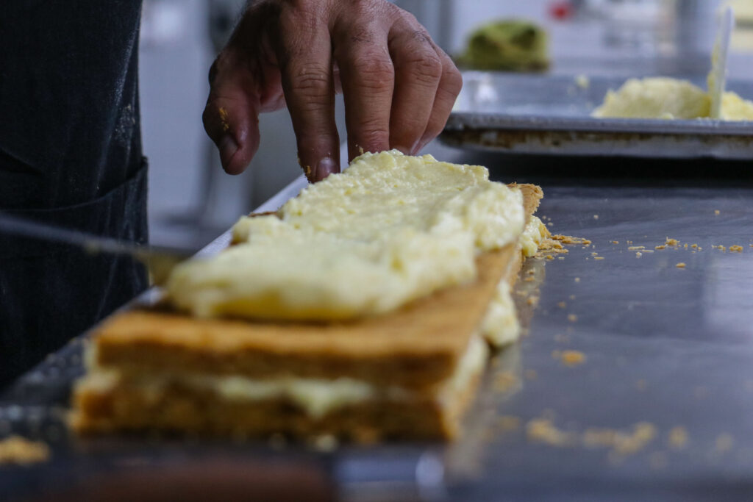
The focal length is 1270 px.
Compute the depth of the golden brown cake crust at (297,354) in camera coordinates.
0.425m.
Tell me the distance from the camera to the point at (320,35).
0.728m.
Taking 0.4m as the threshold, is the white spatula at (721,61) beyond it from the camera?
Yes.
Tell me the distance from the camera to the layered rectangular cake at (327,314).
0.445m.
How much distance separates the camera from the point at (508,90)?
1.183m.
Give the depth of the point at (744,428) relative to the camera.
0.437m.
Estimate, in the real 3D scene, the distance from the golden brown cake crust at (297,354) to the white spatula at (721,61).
0.606m.
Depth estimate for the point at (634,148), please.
0.883m.
